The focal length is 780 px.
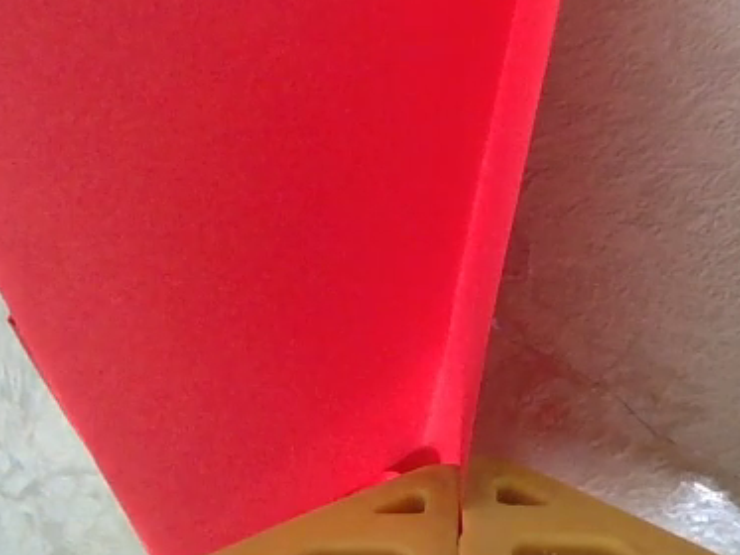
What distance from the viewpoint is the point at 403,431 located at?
0.405 feet

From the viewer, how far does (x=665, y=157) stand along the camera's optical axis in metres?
0.09

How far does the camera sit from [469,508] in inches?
3.12

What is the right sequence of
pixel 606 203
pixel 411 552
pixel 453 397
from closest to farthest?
pixel 411 552 → pixel 606 203 → pixel 453 397

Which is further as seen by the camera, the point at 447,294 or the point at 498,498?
the point at 447,294

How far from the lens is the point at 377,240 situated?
112 mm

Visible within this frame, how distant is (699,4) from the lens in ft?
0.28

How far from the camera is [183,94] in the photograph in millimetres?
106

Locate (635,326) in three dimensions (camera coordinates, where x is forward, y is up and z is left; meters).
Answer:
(0.099, -0.006, -0.034)

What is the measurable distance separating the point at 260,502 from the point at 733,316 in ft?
0.26

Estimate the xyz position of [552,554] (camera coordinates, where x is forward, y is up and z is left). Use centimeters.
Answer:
(7.3, -2.6, -1.7)

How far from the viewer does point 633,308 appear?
98mm

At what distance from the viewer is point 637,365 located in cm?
10.0

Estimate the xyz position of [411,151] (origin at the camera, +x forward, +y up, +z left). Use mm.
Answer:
(107, 17, -6)

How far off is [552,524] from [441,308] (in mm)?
45

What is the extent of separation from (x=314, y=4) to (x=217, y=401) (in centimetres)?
6.1

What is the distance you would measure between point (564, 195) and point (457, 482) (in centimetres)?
4.1

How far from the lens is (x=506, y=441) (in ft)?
0.39

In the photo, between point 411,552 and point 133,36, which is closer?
point 411,552

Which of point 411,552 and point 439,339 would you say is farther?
point 439,339

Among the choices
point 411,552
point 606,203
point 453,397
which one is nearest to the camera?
point 411,552

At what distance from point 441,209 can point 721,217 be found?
0.04 metres

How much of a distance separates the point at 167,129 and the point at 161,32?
13mm
